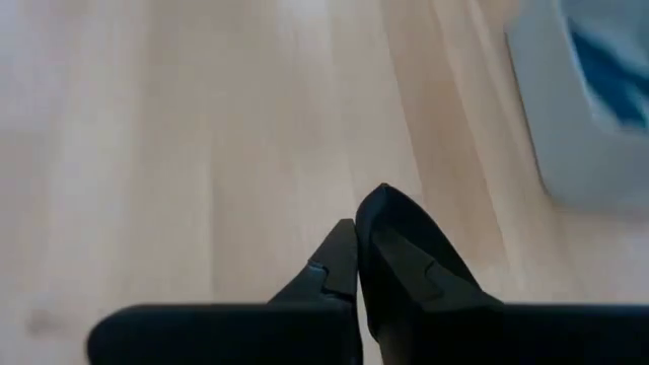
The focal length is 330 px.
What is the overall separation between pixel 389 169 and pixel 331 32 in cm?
12.5

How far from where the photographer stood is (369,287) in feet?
0.306

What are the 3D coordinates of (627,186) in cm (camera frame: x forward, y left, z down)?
(19.0, -17.7, 0.3)

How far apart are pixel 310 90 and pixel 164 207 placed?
129 millimetres

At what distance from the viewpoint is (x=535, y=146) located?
0.791ft

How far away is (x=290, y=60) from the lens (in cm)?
25.4

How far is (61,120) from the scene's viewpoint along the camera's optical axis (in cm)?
21.9

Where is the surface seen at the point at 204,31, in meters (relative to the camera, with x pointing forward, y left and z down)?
(0.256, 0.093, -0.117)

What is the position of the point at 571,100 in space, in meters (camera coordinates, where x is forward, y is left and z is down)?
(0.207, -0.157, -0.051)

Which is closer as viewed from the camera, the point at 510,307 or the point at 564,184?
the point at 510,307

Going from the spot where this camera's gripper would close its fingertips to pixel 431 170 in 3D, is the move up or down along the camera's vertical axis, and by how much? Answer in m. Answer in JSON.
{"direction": "up", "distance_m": 0.026}

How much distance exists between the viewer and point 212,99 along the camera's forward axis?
0.773 ft

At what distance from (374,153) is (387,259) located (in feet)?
0.532

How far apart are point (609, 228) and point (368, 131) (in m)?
0.183

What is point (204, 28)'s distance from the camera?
0.257 m

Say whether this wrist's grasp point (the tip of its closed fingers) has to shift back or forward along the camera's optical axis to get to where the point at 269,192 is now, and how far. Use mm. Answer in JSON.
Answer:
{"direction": "forward", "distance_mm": 106}

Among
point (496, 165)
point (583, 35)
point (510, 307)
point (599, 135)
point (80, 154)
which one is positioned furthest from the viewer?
point (583, 35)

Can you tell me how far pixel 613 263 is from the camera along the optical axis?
8.74 inches

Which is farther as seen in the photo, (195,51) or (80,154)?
(195,51)

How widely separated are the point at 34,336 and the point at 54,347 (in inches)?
0.49

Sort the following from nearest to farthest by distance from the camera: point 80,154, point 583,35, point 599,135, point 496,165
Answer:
point 599,135
point 80,154
point 496,165
point 583,35

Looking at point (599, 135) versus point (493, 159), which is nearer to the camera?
point (599, 135)

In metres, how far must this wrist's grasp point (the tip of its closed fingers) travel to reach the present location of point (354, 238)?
0.020

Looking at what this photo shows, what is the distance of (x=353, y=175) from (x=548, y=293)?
0.479 ft

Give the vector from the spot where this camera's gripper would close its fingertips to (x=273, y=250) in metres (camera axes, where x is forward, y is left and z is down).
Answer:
(0.094, 0.041, 0.024)

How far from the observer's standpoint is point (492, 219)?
0.737 feet

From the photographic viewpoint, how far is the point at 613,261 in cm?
22.2
